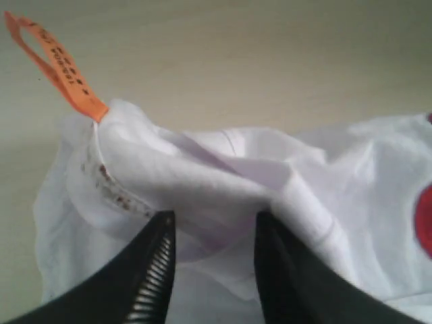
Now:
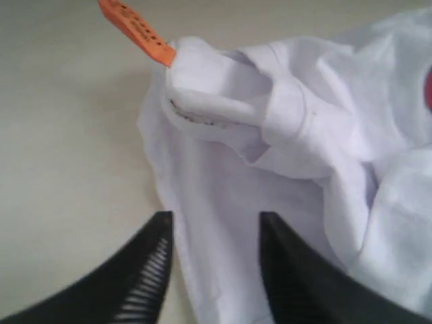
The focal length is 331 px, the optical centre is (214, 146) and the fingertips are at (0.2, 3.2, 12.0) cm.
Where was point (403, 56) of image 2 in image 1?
[386, 173]
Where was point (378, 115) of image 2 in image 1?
[356, 243]
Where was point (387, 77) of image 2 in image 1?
[367, 198]
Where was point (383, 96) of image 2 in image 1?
[362, 221]
